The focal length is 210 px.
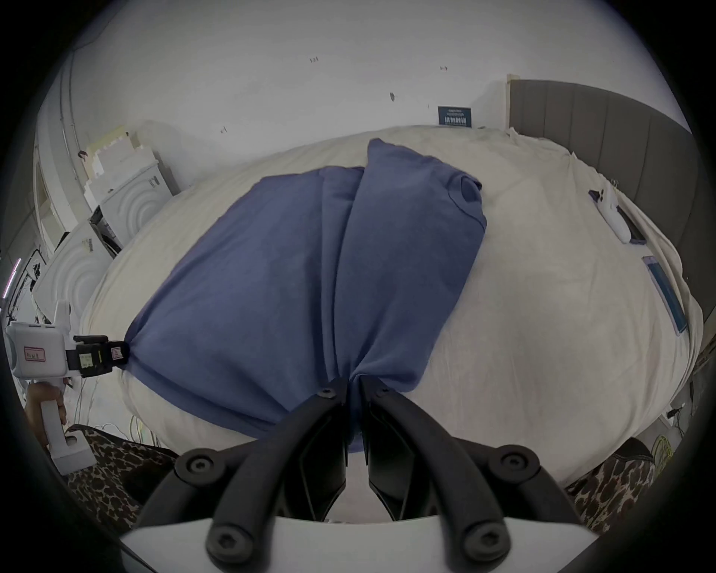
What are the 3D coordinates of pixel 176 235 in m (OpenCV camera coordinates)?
(-0.462, -0.130, 0.400)

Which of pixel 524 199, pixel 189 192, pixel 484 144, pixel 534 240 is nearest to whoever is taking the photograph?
pixel 534 240

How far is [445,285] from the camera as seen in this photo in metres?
0.168

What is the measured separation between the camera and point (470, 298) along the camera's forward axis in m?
0.168

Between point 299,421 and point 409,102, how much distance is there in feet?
3.929

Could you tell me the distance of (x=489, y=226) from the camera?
21.7cm

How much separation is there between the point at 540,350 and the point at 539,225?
0.588ft

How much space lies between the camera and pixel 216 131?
34.06 inches

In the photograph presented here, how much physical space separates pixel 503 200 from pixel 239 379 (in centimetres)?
37.9

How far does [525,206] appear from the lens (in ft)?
0.757

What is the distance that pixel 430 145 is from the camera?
47.2 cm

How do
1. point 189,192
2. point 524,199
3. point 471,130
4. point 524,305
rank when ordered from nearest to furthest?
point 524,305, point 524,199, point 471,130, point 189,192

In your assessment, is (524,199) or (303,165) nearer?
(524,199)

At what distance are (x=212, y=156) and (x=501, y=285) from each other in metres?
1.600

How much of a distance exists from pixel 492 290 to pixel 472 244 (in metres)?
0.053

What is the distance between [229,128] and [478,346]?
1.486 meters

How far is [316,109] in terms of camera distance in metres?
0.815

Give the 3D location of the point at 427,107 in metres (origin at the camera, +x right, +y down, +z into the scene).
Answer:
(0.339, -0.877, 0.758)

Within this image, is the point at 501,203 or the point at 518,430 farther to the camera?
the point at 501,203

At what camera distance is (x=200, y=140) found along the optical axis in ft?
2.925

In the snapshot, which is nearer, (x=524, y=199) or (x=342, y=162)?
(x=524, y=199)

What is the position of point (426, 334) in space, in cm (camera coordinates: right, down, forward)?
(4.9, 3.4, 14.6)

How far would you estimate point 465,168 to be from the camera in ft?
1.094
